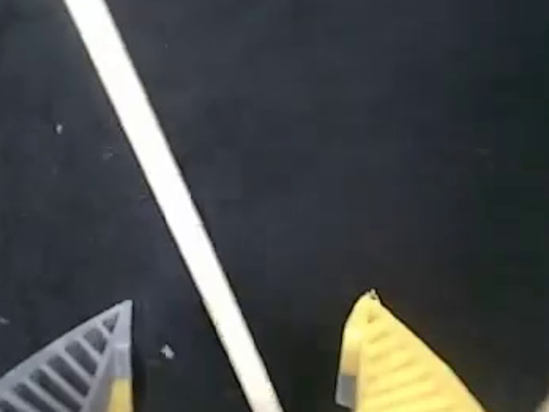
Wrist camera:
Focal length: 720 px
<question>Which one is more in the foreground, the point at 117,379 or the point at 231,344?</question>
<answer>Should be the point at 117,379.</answer>
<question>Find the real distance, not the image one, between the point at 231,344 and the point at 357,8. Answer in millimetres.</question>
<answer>Roughly 70 millimetres in a straight line.</answer>
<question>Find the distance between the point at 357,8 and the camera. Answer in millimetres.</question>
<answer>135 millimetres from the camera.</answer>
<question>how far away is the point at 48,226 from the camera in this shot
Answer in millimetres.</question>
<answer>About 134 millimetres from the camera.</answer>
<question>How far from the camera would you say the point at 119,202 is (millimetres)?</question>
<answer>It's roughly 135 millimetres from the lens.</answer>
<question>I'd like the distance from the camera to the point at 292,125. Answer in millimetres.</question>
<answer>I'd say 137 millimetres.</answer>
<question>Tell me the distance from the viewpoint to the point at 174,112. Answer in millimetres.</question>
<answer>133 millimetres from the camera.</answer>
